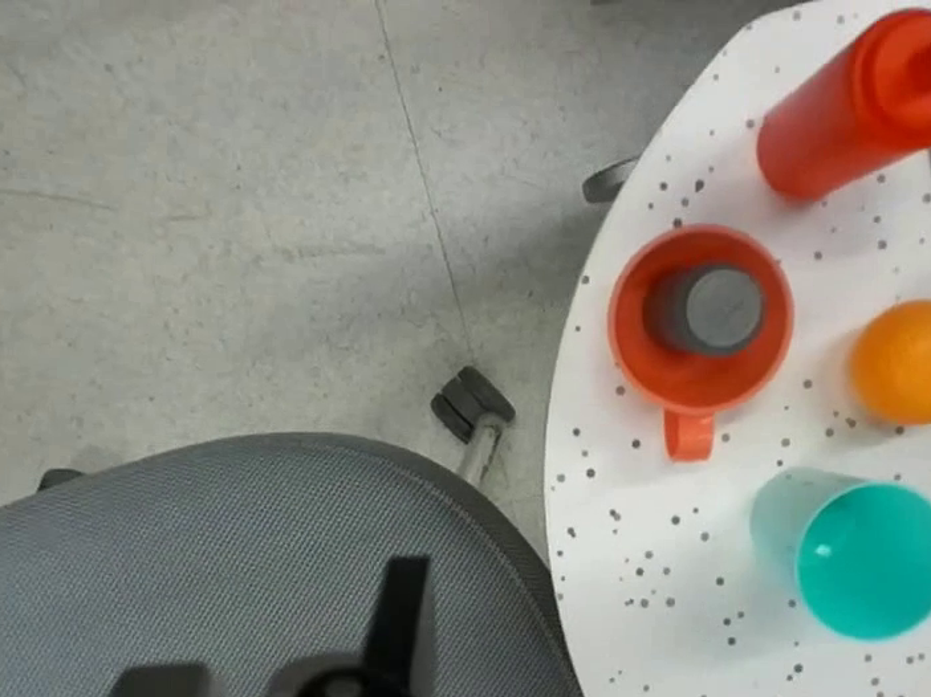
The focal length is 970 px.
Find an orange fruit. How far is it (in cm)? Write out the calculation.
Position in the image: (918, 362)
Edges: (910, 302), (922, 424)
Apparent size = sqrt((922 - 910)^2 + (424 - 302)^2) = 123 px
Physical size ≈ 4.0 cm
Distance = focal length * physical size / apparent size = 970 * 4.0 / 123 = 31.5 cm
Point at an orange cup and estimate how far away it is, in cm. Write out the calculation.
Position in the image: (696, 382)
Edges: (640, 393), (760, 245)
Apparent size = sqrt((760 - 640)^2 + (393 - 245)^2) = 191 px
Physical size ≈ 5.9 cm
Distance = focal length * physical size / apparent size = 970 * 5.9 / 191 = 30.0 cm
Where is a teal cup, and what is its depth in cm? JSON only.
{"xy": [873, 561], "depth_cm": 29.4}
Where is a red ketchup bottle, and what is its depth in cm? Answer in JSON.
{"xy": [856, 105], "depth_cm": 25.2}
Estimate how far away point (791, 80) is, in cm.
33.1
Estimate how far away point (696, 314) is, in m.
0.287
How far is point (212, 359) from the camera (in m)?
0.903
